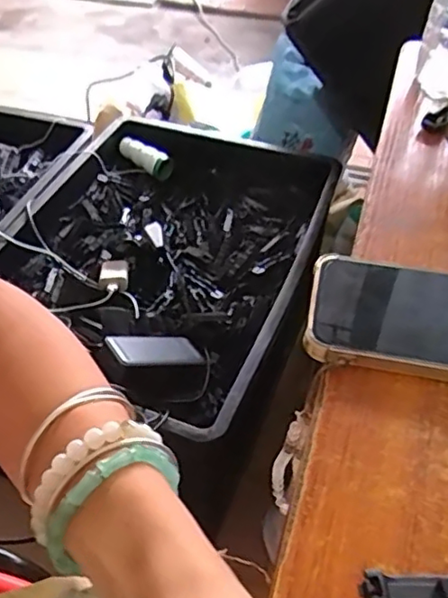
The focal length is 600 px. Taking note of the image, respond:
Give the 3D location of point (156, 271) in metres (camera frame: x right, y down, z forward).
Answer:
(-0.104, -0.036, 0.892)

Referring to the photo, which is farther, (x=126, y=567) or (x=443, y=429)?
(x=443, y=429)

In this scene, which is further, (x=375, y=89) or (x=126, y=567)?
(x=375, y=89)

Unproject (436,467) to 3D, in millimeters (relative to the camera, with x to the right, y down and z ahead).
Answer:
(102, 84, 300)

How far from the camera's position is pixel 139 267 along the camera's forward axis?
897mm

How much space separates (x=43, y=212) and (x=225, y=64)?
122.6cm

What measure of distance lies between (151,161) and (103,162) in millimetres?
86

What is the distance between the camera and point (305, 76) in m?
1.076

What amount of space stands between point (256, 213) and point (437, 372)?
704 millimetres

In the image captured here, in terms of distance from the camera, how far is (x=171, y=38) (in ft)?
7.256

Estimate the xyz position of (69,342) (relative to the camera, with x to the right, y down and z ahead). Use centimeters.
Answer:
(-7.3, 2.1, 27.6)

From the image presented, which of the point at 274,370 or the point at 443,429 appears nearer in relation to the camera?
the point at 443,429

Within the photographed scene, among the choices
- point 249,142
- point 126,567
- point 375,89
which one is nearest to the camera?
point 126,567

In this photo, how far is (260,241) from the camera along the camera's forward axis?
959mm

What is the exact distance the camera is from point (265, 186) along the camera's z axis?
1.068 m

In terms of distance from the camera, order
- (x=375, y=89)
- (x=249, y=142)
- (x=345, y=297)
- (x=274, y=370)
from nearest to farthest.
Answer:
(x=345, y=297) → (x=375, y=89) → (x=249, y=142) → (x=274, y=370)

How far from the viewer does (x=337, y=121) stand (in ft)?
3.514

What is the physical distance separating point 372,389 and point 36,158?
2.952 ft

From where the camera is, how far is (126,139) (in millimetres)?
1095

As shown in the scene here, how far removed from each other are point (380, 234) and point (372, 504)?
8.16 inches

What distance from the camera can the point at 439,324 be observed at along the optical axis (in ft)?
1.168

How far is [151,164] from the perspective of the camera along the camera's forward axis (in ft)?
3.520

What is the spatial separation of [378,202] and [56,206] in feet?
2.120
